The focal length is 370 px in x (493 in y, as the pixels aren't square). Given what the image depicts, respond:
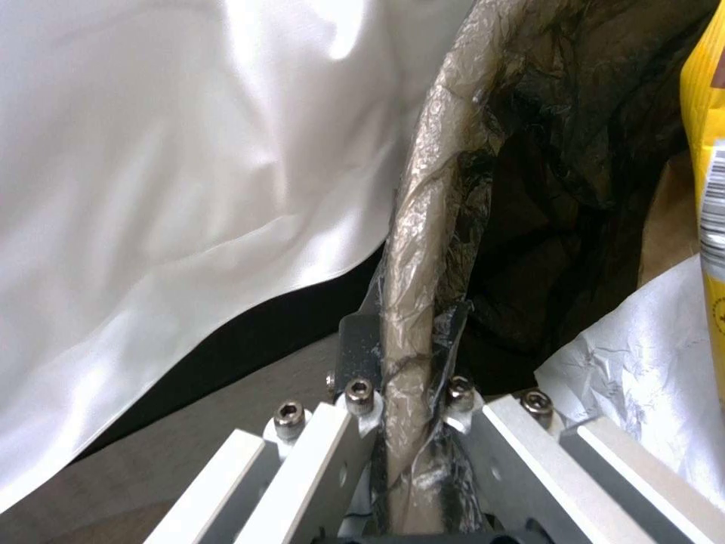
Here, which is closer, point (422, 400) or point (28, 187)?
point (422, 400)

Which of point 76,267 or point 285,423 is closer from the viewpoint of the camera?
point 285,423

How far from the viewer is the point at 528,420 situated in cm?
8.2

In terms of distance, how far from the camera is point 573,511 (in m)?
0.063

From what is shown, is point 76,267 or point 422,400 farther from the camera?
point 76,267

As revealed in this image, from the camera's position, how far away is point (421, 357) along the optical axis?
0.096 meters

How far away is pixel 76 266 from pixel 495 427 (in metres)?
0.153

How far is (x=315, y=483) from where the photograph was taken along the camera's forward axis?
2.86 inches

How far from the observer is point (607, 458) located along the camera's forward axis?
74mm

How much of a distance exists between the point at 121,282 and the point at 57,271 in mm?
21

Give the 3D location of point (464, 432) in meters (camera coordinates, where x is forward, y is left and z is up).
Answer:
(0.094, -0.027, -0.030)

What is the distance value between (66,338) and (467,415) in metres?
0.162

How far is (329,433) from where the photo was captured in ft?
0.275

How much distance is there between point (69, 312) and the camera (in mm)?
146

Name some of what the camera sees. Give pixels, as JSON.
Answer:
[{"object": "brown paper bag", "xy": [668, 218]}]

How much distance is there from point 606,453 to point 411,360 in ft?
0.145

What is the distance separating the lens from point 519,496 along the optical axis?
7.7 cm

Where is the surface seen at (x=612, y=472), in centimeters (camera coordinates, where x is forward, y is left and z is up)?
(7.3, -5.0, -2.9)
